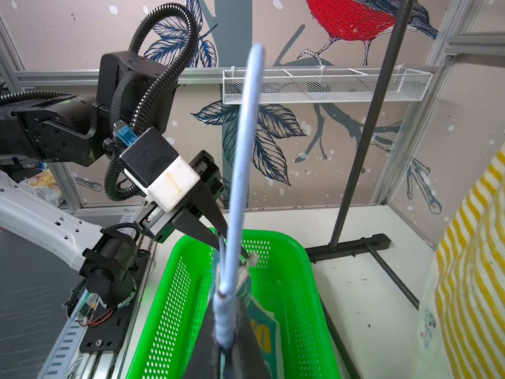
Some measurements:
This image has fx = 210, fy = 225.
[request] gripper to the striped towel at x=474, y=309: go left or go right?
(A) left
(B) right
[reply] (B)
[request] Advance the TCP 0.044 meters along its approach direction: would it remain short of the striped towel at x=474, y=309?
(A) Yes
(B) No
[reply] (A)
